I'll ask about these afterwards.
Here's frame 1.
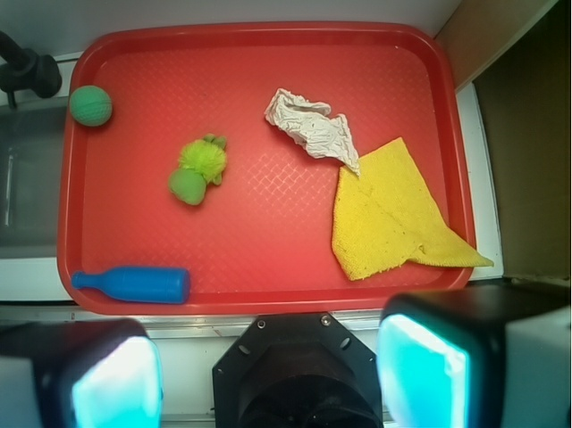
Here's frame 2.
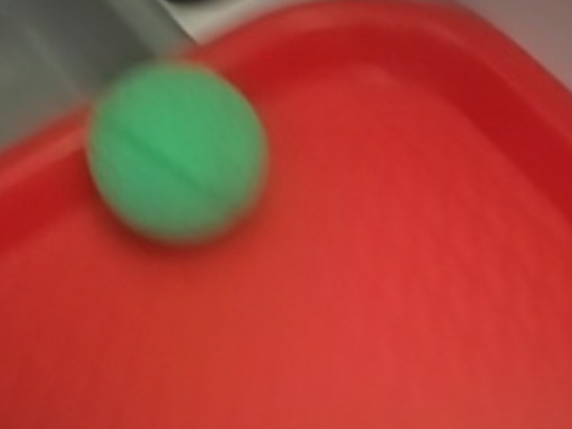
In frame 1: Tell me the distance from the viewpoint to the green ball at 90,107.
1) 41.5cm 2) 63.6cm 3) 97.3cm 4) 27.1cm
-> 4
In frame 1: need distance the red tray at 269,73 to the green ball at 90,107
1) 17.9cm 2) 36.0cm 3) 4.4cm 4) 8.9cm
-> 1
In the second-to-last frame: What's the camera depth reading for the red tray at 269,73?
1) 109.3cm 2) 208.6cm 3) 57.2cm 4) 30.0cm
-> 4
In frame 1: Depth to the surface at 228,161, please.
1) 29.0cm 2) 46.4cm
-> 1
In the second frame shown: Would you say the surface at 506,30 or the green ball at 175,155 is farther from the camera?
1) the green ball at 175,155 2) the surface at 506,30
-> 2
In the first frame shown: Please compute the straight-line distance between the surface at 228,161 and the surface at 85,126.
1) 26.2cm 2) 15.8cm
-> 2
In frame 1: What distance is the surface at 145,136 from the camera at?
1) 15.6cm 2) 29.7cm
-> 2
